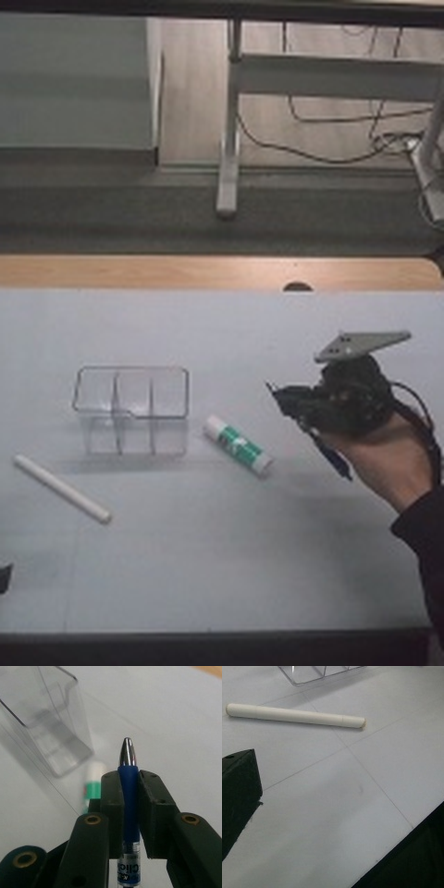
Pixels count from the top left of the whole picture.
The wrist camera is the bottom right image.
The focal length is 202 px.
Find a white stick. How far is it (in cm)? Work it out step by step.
Location: (293, 716)
Edges: (225, 709), (365, 723)
Size in pixels = √((365 − 225)² + (723 − 709)²) = 141 px
Actual size ≈ 14.5 cm
Depth = focal length × actual size / size in pixels = 202 × 14.5 / 141 = 20.8 cm
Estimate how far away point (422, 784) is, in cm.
22.1
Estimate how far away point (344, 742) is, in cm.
22.2
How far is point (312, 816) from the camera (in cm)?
17.6
